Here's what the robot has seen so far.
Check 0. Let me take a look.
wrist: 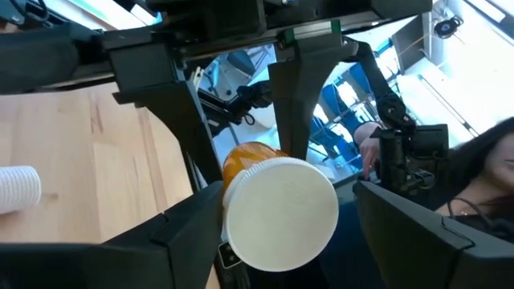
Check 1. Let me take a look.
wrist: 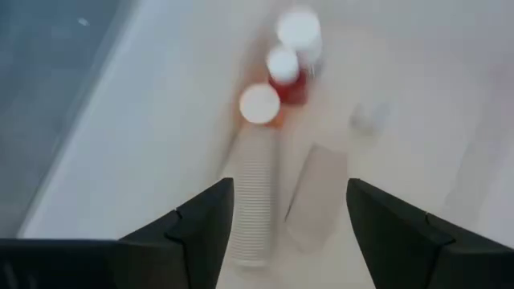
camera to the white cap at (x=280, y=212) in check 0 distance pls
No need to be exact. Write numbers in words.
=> four inches
